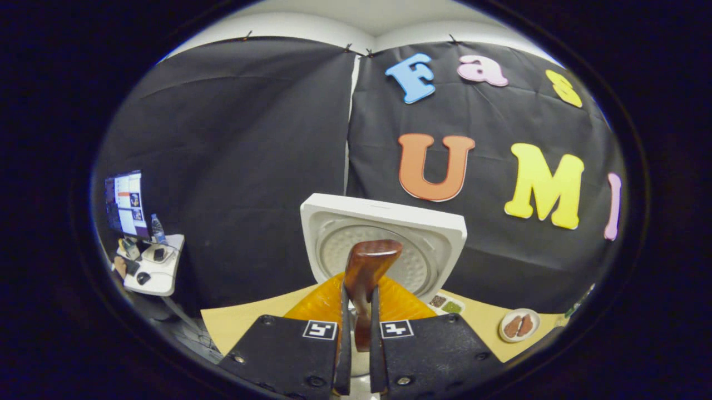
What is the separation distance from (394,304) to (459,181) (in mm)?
649

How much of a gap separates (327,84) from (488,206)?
910 mm

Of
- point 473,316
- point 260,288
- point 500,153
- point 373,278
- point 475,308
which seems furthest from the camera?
point 260,288

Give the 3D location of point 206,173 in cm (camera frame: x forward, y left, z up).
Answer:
(64.6, 76.0, 17.2)

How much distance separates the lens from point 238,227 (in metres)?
0.83

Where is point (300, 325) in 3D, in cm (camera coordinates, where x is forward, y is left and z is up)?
(6.1, 2.6, -6.4)

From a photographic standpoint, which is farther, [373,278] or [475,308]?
[475,308]

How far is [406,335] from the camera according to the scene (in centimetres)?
5.5

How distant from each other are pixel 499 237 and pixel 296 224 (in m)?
0.89

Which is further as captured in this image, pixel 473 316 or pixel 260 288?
pixel 260 288

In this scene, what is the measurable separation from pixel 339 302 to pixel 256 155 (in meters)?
0.91

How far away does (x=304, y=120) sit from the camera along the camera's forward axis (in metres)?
0.71

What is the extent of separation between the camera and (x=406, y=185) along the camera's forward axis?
28.66 inches

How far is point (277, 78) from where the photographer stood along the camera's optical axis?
66.8 cm

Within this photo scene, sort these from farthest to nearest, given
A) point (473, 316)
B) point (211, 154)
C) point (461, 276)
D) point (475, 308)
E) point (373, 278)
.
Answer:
point (211, 154), point (461, 276), point (475, 308), point (473, 316), point (373, 278)

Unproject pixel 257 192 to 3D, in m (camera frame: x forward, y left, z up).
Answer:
(0.833, 0.522, 0.064)

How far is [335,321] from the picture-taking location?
7.3cm

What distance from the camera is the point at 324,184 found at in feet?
2.77

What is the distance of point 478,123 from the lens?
0.52 m

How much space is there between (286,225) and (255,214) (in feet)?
0.67

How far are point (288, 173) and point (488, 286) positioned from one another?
103.4 cm

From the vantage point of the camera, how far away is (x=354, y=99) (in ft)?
2.83

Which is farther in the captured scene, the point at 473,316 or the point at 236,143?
the point at 236,143
